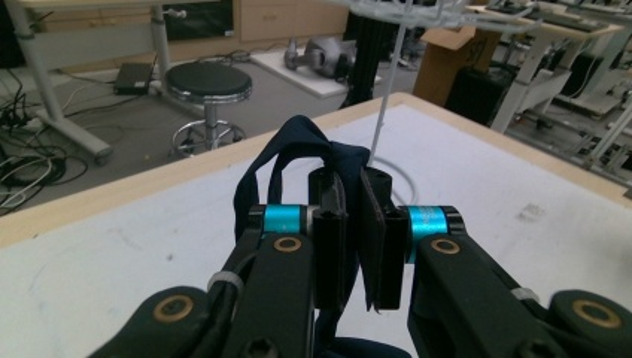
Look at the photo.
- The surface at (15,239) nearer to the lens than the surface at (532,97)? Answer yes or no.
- Yes.
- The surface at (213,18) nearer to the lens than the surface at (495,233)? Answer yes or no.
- No.
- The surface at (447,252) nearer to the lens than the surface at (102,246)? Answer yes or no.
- Yes.
